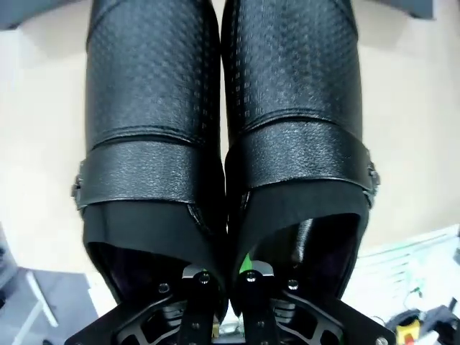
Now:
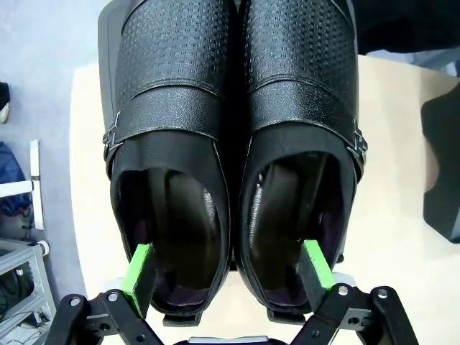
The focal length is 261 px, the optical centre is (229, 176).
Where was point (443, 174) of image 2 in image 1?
out of view
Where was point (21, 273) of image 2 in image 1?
out of view
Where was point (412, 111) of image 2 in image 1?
out of view
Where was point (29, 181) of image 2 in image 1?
out of view
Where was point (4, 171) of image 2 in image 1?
out of view
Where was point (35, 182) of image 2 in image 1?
out of view
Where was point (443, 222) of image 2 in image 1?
out of view
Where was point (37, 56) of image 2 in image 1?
out of view
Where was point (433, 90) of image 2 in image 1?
out of view
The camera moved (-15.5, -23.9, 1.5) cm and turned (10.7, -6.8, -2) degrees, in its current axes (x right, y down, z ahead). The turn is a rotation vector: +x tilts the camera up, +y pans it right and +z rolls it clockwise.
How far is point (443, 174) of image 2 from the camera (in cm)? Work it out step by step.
Match in image 1: out of view, so can't triangulate
Depth ≈ 25.4 cm
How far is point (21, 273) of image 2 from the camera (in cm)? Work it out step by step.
Match in image 1: out of view, so can't triangulate
Depth ≈ 104.1 cm
